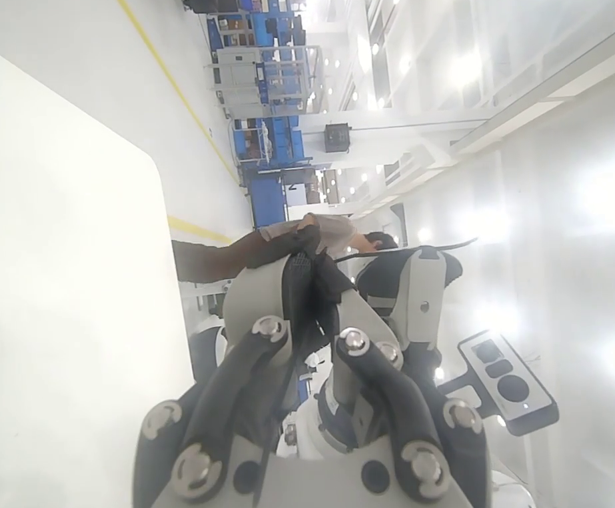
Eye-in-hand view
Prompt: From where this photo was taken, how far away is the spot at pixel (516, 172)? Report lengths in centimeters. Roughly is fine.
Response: Somewhere near 680 cm.

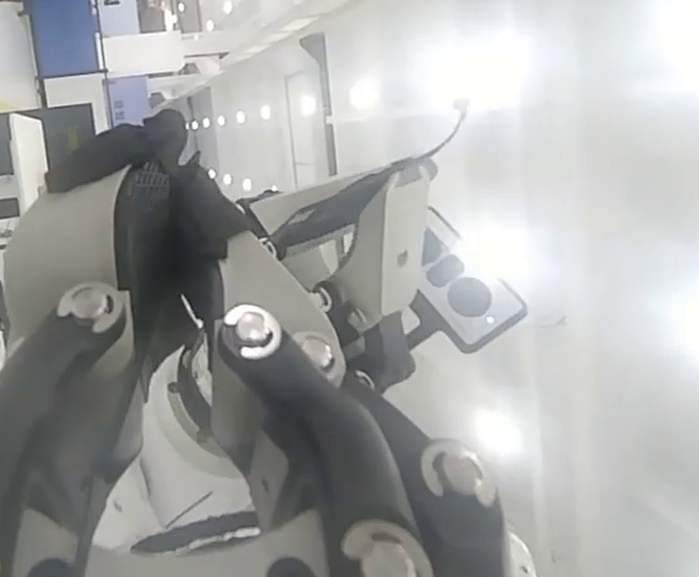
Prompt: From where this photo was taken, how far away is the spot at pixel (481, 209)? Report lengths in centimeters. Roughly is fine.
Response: Somewhere near 885 cm.

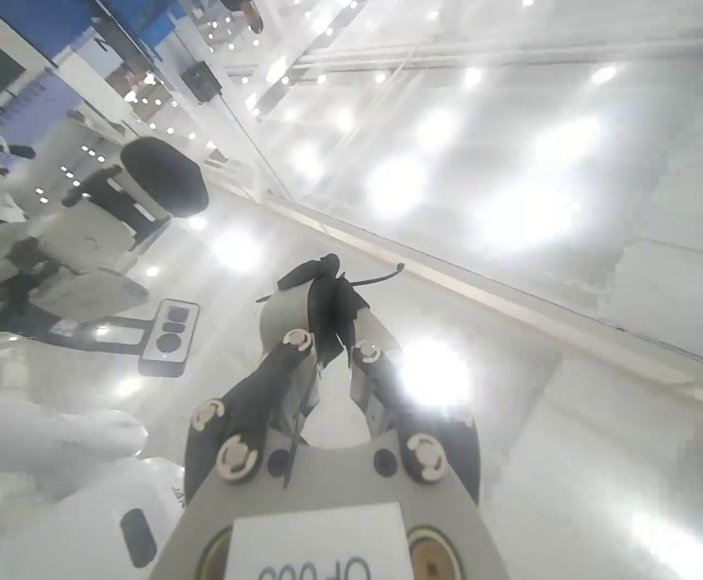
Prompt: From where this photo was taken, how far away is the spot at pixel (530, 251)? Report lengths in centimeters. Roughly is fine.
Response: Somewhere near 516 cm.

